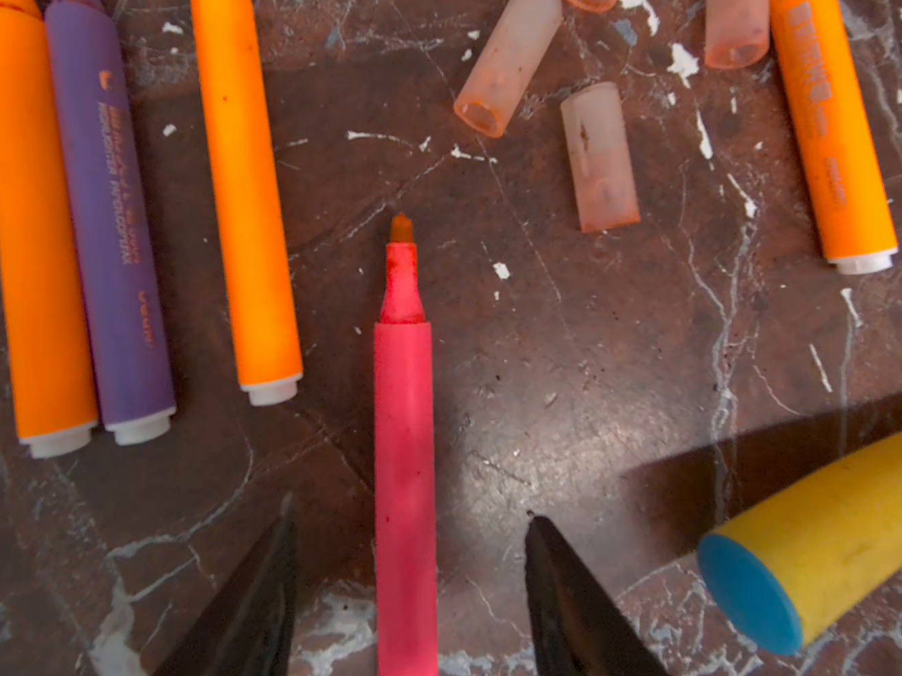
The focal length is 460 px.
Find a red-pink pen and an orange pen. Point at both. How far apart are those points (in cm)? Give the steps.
Red-pink pen: at (402, 332), depth ≈ 11.3 cm
Orange pen: at (253, 245), depth ≈ 11.1 cm
Gap in the image plane ≈ 4.1 cm
Depth gap = 11.3 - 11.1 = 0.2 cm
Total distance = sqrt(gap in the image plane^2 + depth gap^2) = sqrt(4.1^2 + 0.2^2) = 4.1 cm
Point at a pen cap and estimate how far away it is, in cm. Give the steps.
Location: (524, 30)
Edge pixels: (486, 44), (535, 69)
Size in the image = sqrt((535 - 486)^2 + (69 - 44)^2) = 55 px
Real size ≈ 1.5 cm
Distance = focal length * real size / size in the image = 460 * 1.5 / 55 = 12.5 cm
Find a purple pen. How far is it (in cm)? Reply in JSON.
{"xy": [113, 245], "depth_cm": 10.8}
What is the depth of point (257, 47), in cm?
11.9
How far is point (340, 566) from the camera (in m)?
0.124
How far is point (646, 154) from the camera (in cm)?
13.8
